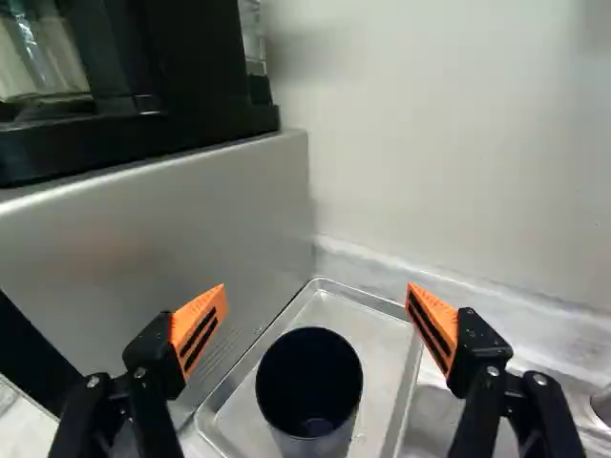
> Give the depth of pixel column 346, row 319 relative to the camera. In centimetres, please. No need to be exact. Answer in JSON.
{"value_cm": 44}
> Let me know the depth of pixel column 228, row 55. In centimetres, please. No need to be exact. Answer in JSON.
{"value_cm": 24}
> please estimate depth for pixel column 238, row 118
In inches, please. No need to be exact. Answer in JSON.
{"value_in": 11}
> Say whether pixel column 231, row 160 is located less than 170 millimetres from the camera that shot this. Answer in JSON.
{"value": false}
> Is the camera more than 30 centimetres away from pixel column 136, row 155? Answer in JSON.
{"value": false}
